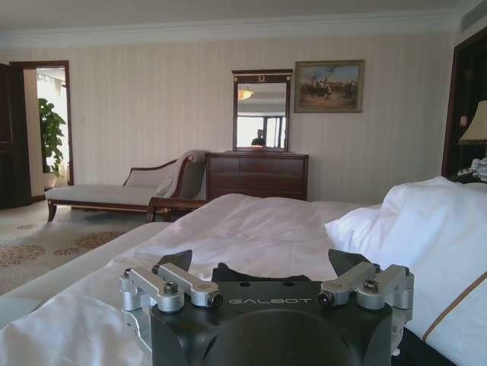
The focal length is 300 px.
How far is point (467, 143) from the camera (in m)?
2.243
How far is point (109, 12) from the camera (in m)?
3.319
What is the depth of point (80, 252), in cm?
246.5
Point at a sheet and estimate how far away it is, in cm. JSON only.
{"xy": [269, 236], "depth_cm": 101.6}
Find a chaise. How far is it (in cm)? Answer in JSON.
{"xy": [175, 181], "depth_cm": 314.7}
